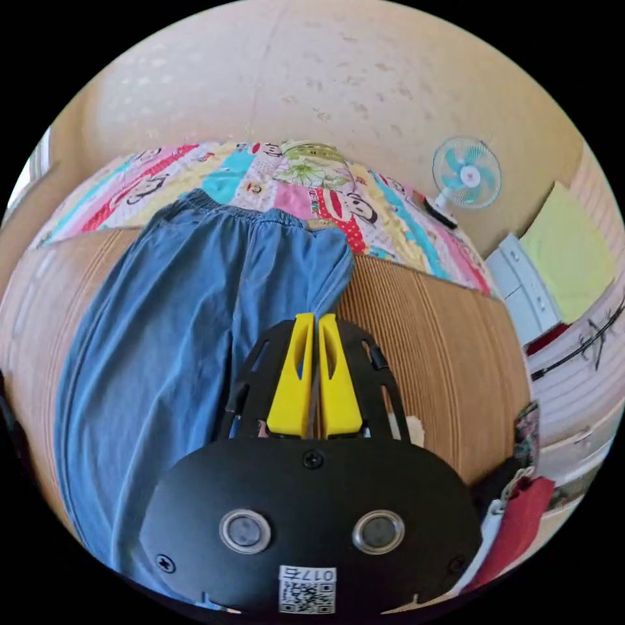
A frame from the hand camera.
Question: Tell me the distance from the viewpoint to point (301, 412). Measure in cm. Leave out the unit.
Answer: 6.3

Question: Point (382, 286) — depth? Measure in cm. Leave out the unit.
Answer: 34.5

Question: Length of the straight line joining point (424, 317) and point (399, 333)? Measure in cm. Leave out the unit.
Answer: 9.4

